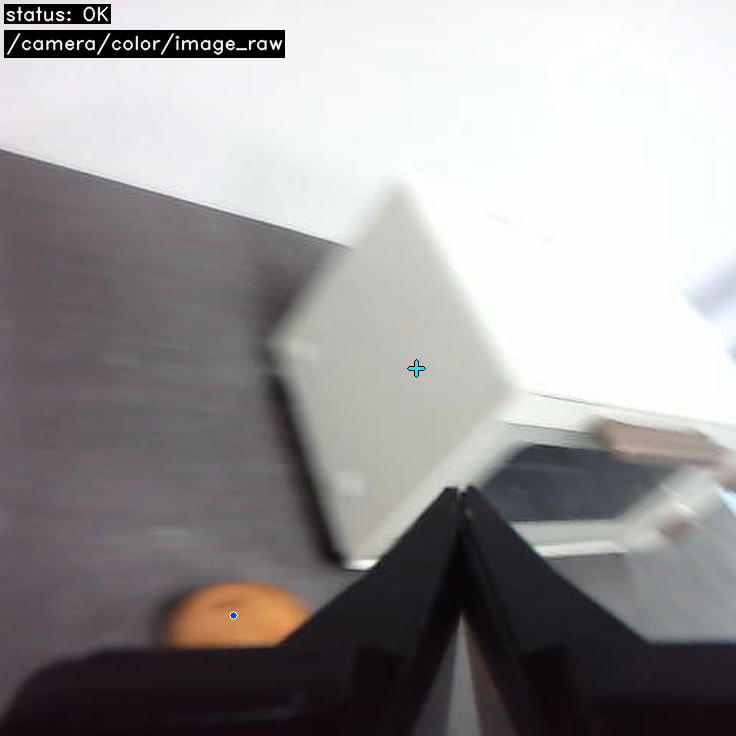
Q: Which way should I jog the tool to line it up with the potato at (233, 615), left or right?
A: left
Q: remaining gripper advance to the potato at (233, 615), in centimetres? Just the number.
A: 17.4
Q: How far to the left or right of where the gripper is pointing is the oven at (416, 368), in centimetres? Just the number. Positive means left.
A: 2.6
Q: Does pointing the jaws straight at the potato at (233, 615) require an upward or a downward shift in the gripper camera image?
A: down
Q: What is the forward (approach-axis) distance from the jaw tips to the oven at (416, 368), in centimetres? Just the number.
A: 27.1
